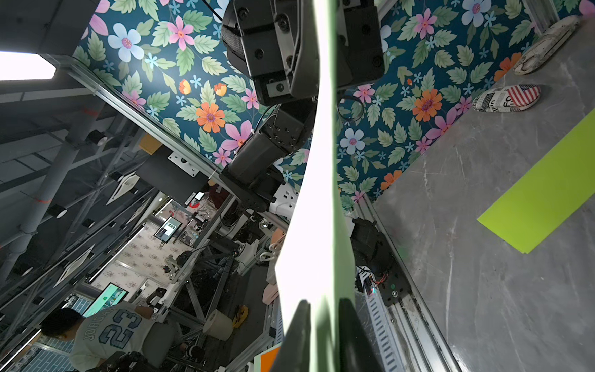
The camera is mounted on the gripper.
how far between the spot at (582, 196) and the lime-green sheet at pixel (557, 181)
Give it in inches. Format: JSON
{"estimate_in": 1.8}
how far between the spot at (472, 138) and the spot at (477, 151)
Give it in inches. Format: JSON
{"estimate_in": 2.2}
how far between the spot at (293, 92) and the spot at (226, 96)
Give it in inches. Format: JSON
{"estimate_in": 24.8}
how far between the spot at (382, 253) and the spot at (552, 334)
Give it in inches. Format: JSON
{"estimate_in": 11.9}
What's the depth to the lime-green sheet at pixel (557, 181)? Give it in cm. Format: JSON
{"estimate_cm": 36.5}
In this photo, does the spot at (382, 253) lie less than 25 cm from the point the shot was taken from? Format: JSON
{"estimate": false}
